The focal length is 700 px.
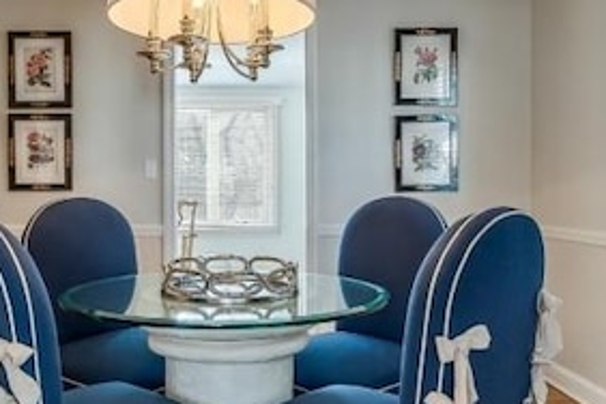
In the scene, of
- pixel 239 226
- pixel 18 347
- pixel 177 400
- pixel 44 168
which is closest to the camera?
pixel 18 347

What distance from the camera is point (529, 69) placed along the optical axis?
13.6 feet

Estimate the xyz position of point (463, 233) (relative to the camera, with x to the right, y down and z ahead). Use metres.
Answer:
(0.31, 0.06, 1.42)

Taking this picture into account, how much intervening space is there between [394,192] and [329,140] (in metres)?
0.47

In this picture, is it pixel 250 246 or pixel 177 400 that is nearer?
pixel 177 400

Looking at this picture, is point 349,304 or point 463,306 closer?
point 463,306

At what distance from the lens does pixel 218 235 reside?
642 cm

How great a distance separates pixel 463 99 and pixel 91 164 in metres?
2.16

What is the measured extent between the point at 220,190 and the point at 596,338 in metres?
3.72

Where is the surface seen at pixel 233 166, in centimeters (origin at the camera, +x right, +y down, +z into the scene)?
(-66, -33, 641)

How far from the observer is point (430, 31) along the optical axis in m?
4.07

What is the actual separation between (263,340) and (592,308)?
2197 millimetres

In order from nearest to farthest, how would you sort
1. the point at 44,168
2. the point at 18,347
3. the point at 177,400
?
the point at 18,347
the point at 177,400
the point at 44,168

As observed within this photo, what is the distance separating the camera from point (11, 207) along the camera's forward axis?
3.87 meters

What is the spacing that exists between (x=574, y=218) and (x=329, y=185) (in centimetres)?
128

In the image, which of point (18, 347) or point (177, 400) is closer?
point (18, 347)

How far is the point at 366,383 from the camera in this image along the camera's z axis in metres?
2.25

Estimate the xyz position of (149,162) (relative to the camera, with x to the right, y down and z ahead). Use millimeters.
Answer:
(-884, -228, 3928)

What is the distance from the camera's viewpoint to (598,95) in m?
3.41

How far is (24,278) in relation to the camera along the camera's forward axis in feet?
4.53

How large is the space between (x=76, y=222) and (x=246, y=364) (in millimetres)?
1044

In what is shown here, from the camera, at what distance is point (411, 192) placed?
161 inches

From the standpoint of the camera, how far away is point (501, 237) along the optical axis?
1440 mm
